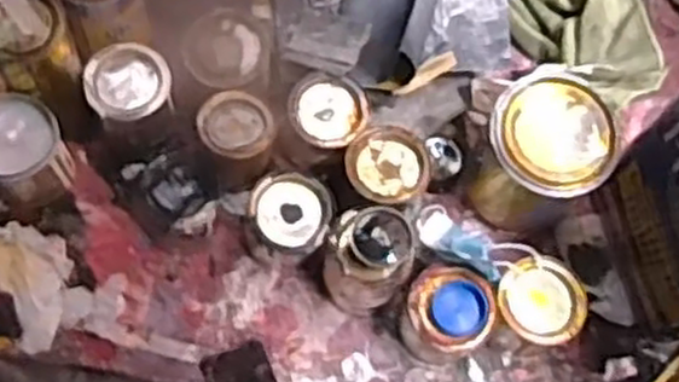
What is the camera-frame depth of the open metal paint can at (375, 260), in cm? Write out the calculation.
Opposite edges: (368, 206), (368, 315)
True span parallel to the image plane ≈ 9.3 cm
Span in the image = 315 - 206 = 109 px
Focal length ≈ 940 px
Distance from the camera = focal length × true span / span in the image = 940 × 9.3 / 109 = 80.2 cm
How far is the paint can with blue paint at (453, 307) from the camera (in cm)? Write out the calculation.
Opposite edges: (398, 313), (497, 313)
True span parallel to the image plane ≈ 8.4 cm
Span in the image = 497 - 398 = 99 px
Distance from the camera = focal length × true span / span in the image = 940 × 8.4 / 99 = 79.8 cm
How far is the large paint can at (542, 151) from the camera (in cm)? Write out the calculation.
Opposite edges: (541, 67), (541, 229)
True span parallel to the image plane ≈ 13.9 cm
Span in the image = 229 - 67 = 162 px
Distance from the camera = focal length × true span / span in the image = 940 × 13.9 / 162 = 80.7 cm
